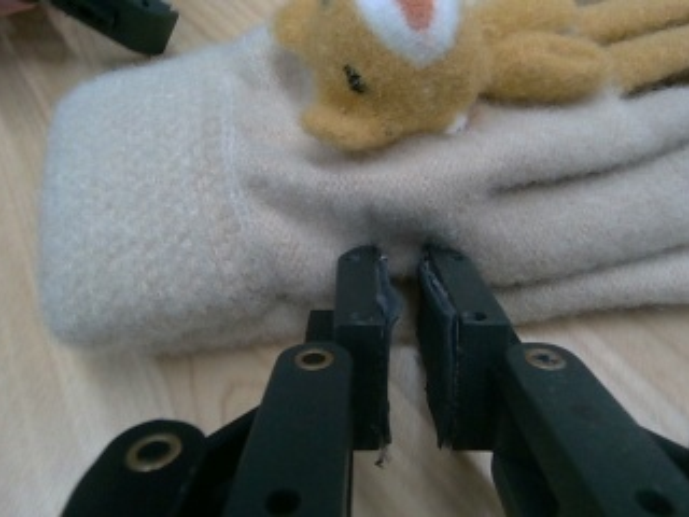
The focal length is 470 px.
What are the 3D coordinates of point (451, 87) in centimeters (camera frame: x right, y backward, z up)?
(2.1, -8.9, 3.3)

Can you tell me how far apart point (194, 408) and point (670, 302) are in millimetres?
108

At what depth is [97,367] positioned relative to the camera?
125mm

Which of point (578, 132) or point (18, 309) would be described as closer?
point (578, 132)

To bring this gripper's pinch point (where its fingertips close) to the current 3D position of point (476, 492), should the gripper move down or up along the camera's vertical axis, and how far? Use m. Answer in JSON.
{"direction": "down", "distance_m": 0.042}

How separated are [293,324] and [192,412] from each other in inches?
1.45

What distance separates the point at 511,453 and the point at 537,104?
0.236 feet

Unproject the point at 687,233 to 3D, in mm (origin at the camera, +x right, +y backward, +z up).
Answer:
(70, -93, 5)

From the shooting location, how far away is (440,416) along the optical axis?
0.081 m

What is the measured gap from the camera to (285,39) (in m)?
0.107

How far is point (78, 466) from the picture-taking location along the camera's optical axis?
0.113 meters

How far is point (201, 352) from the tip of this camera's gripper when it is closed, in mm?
54

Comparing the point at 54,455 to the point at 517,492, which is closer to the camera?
the point at 517,492

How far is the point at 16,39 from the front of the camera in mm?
211

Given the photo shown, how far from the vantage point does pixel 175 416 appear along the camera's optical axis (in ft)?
0.376

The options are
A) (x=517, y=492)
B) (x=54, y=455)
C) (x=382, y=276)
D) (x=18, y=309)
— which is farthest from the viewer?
(x=18, y=309)

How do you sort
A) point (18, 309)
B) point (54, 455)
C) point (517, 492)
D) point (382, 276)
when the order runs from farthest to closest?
point (18, 309) > point (54, 455) > point (382, 276) > point (517, 492)

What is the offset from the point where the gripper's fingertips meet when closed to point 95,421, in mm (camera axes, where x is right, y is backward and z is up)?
(-74, -6, -34)

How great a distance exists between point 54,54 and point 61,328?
16.3cm

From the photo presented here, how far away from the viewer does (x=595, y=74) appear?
0.097 meters

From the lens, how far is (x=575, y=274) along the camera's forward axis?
96 mm

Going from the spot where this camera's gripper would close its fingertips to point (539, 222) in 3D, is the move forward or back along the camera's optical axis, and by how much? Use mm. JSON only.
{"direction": "back", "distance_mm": 20}

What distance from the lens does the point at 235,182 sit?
0.096 metres

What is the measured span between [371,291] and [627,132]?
0.064 meters

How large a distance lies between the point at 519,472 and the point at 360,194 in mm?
55

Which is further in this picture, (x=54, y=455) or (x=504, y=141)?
(x=54, y=455)

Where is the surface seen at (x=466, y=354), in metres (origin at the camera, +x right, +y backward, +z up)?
(0.019, -0.073, -0.015)
